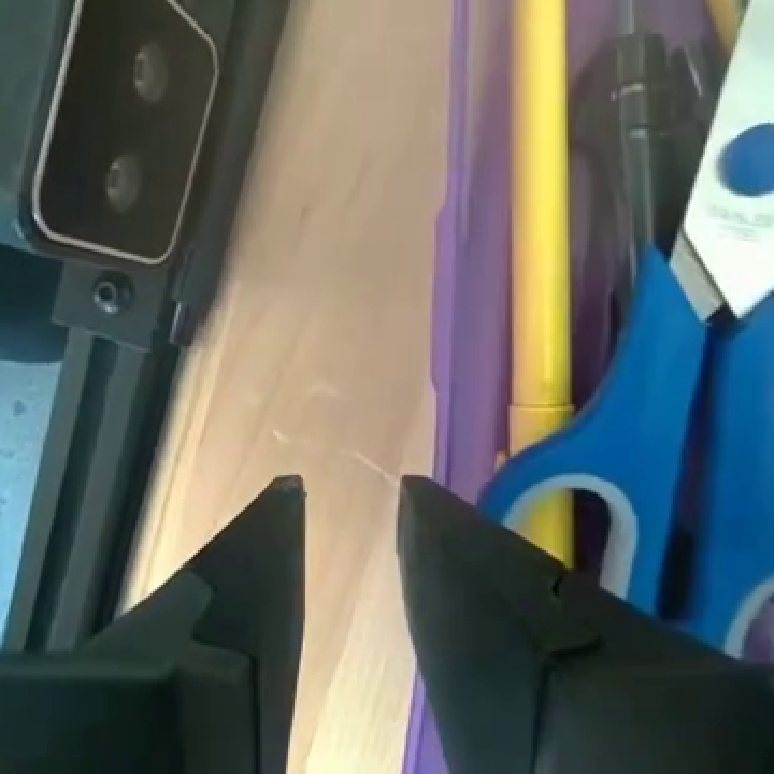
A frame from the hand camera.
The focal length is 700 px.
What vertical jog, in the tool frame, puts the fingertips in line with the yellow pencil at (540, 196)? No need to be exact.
2 inches up
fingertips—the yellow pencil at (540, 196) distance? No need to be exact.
2 inches
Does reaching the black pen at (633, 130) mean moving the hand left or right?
right
